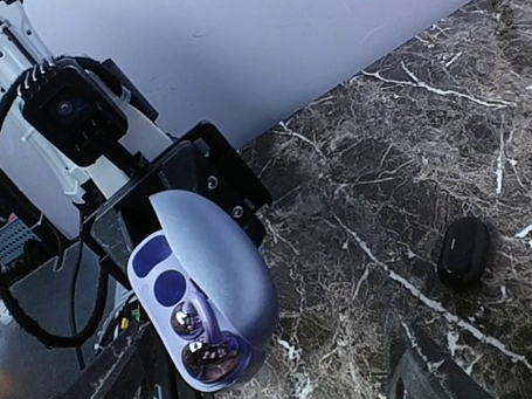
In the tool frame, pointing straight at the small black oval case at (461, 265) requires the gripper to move down.
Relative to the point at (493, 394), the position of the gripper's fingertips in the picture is higher.
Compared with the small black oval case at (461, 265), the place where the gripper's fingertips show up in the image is lower.
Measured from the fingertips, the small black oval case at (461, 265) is 237 mm away.
